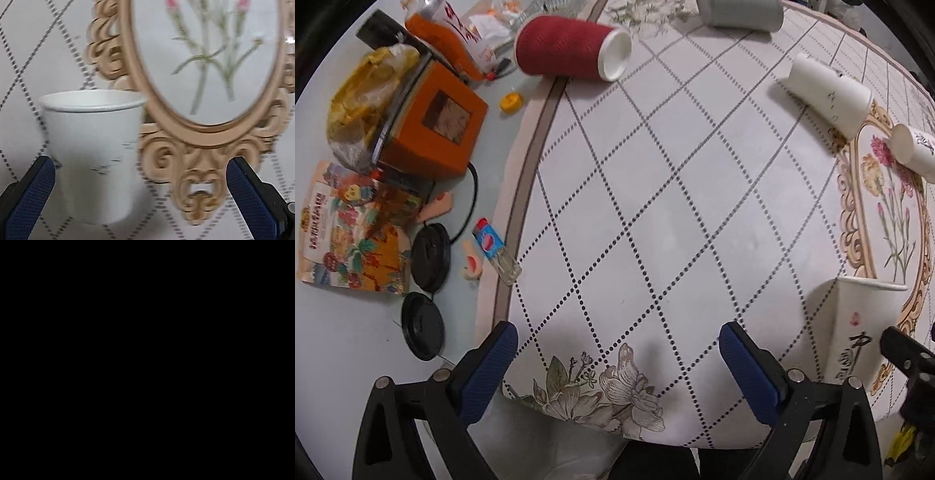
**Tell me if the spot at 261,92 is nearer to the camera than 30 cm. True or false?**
True.

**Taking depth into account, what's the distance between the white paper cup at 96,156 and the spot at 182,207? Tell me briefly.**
Around 11.4 cm, point to point.

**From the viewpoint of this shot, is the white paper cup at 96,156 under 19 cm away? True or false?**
True.

